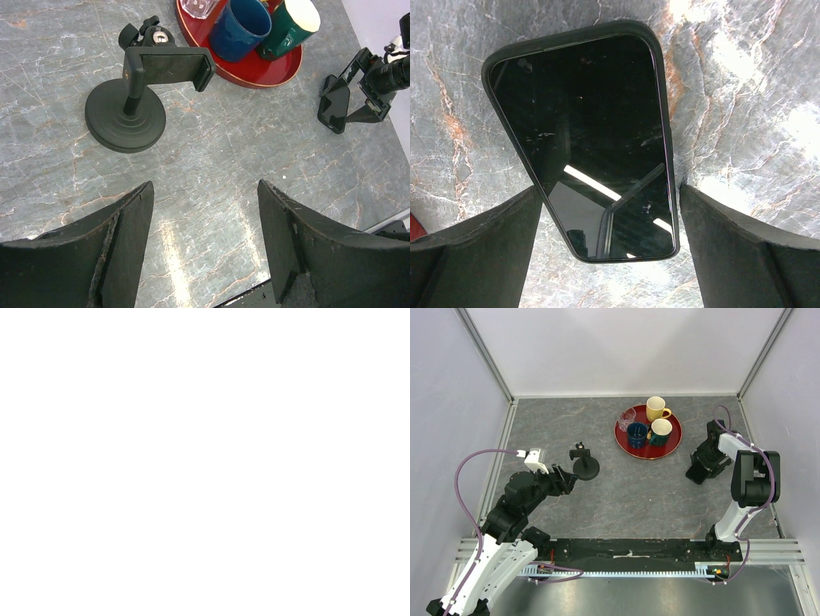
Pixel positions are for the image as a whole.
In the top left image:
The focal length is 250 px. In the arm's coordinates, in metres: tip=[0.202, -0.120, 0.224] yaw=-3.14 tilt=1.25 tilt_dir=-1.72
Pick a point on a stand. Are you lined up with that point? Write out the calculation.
Stand: pixel (115, 125)
Where the gripper would land, going straight down: (138, 218)
Gap right in the picture ≈ -0.045 m
Gap up in the picture ≈ 0.119 m
Picture right, in the arm's axes = (cos(yaw), sin(yaw)) = (cos(-3.14), sin(-3.14)) = (-1.000, -0.002)
Picture up, in the arm's axes = (-sin(yaw), cos(yaw)) = (0.002, -1.000)
Move = gap right * picture right + gap up * picture up = -0.045 * (-1.000, -0.002) + 0.119 * (0.002, -1.000) = (0.045, -0.119) m
New position = tip + move = (0.202, -0.120) + (0.045, -0.119) = (0.247, -0.239) m
Distance to move = sqrt(0.045^2 + (-0.119)^2) = 0.127 m
Lined up (within 0.02 m)? 0.127 >= 0.02, so no
